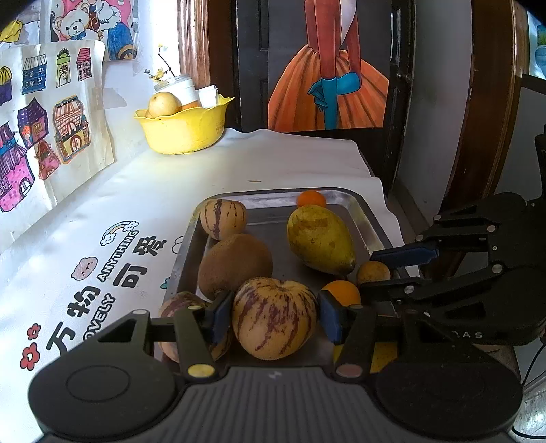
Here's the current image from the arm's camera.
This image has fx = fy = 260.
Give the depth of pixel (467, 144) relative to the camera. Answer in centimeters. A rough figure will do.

65 cm

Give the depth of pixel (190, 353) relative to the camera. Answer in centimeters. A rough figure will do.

7 cm

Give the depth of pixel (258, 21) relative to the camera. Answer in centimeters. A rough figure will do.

58 cm

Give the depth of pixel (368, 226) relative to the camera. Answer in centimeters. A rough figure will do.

25 cm

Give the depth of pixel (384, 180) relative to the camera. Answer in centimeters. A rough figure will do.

124 cm

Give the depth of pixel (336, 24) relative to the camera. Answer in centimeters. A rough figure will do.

66 cm

